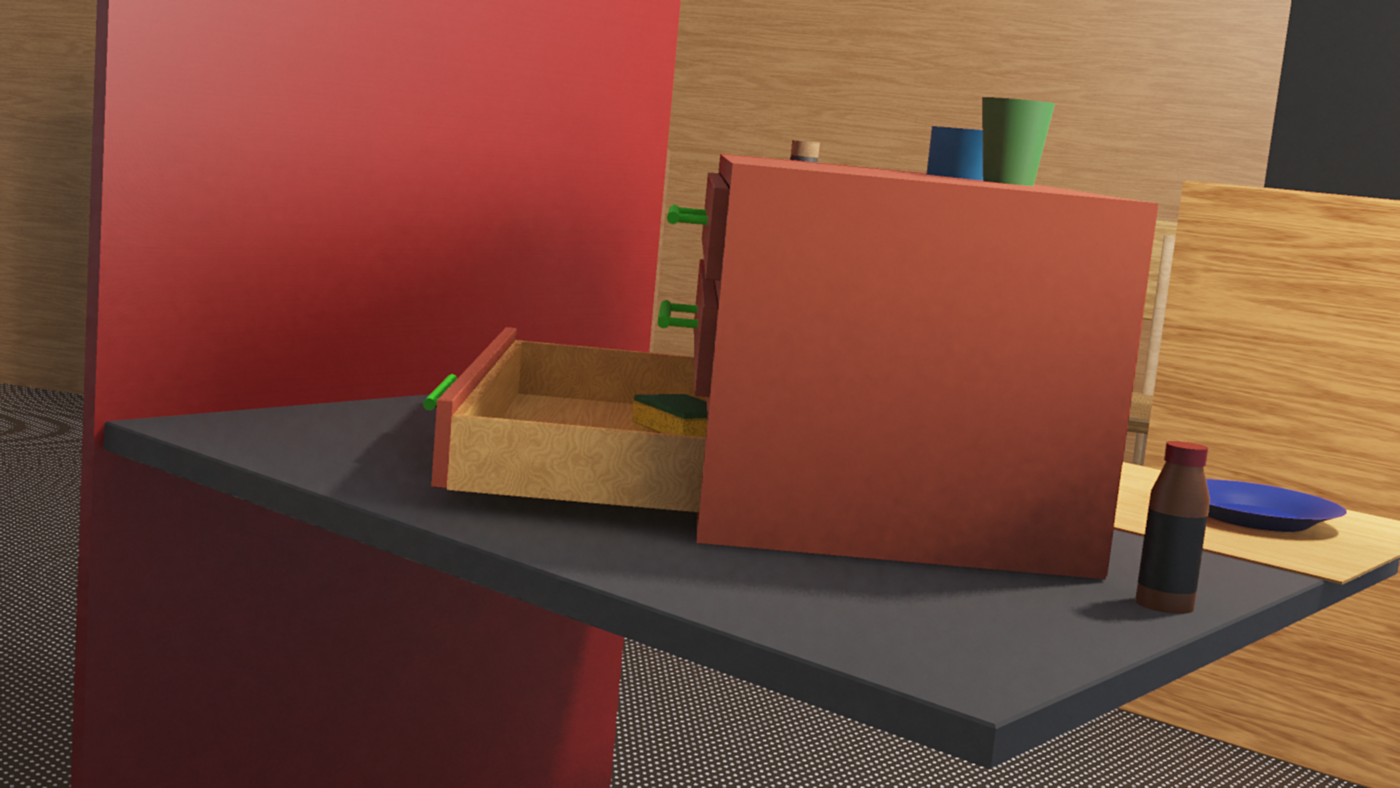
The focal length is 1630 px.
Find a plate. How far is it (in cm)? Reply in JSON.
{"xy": [1268, 505], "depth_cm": 157.4}
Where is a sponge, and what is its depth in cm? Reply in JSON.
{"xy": [671, 413], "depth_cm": 155.2}
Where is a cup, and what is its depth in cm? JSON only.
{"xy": [1013, 139], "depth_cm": 148.0}
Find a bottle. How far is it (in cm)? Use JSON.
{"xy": [1175, 531], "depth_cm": 117.6}
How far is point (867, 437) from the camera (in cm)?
123.6
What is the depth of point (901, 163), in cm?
421.7
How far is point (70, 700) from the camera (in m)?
2.500
